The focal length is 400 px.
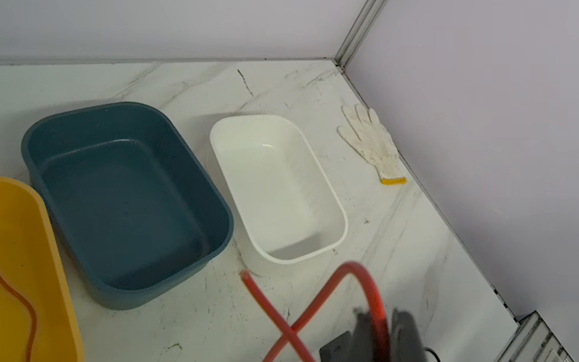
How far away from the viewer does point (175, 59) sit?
812 millimetres

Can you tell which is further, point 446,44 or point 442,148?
point 442,148

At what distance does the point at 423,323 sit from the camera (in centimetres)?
67.2

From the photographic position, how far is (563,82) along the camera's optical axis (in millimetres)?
630

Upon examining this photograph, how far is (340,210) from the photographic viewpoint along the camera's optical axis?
65.4cm

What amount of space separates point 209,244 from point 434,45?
60.4cm

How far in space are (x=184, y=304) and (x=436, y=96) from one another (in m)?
0.627

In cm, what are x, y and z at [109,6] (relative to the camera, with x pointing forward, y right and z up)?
(67.7, -27.2, 26.0)

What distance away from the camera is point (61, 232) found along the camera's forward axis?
1.620 ft

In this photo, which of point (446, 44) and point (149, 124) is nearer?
point (149, 124)

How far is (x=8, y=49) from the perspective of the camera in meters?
0.674

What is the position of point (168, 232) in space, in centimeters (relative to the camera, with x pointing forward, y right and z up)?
(60.3, -15.0, -5.7)

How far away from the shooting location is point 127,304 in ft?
1.676

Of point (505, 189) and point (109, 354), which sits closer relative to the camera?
point (109, 354)

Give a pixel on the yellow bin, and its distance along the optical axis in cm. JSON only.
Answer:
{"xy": [64, 316], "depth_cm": 45.8}

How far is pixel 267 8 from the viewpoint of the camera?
813 mm

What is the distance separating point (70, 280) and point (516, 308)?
78.6cm

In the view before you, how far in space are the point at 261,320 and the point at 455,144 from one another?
538mm
